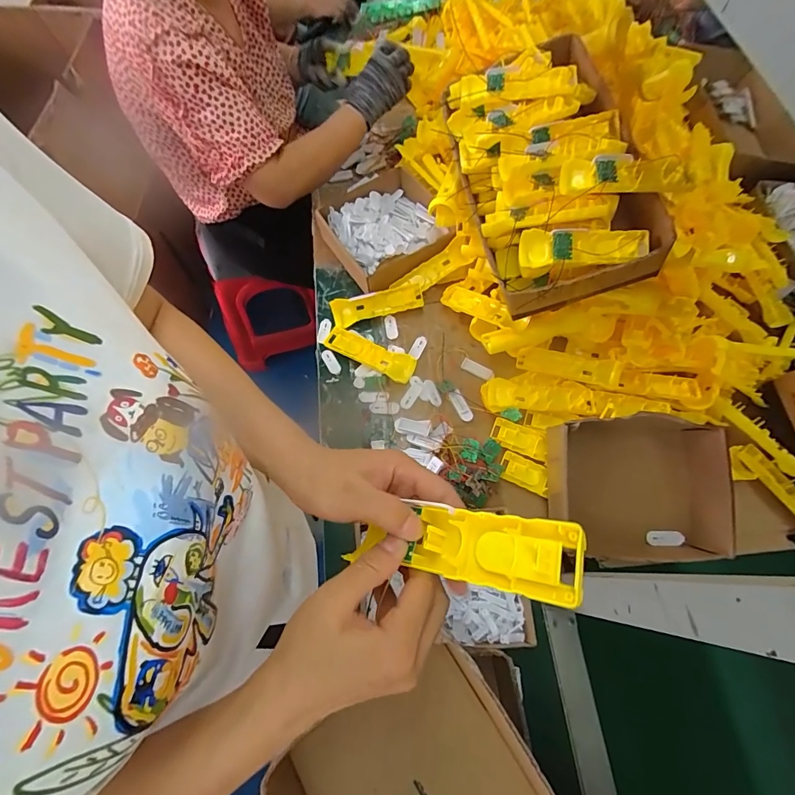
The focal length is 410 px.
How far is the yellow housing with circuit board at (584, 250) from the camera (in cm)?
54.2
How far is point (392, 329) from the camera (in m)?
0.722
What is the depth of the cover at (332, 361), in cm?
70.3
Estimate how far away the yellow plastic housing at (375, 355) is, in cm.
69.9
